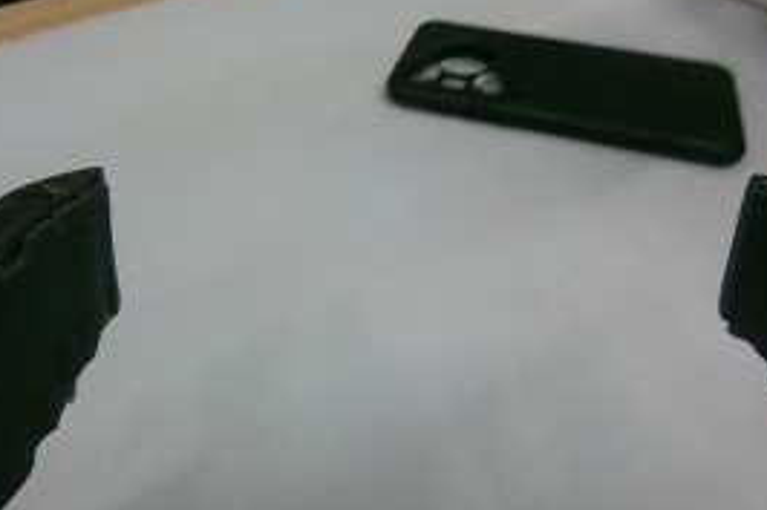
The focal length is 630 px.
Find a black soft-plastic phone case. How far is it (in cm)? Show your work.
Pixel: (641, 102)
Edges: (401, 55), (738, 119)
Size in pixels = √((738 - 401)² + (119 - 55)²) = 343 px
Physical size ≈ 16.1 cm
Depth = focal length × physical size / size in pixels = 630 × 16.1 / 343 = 29.6 cm
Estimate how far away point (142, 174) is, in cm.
27.5
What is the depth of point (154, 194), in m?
0.265
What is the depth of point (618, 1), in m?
0.389
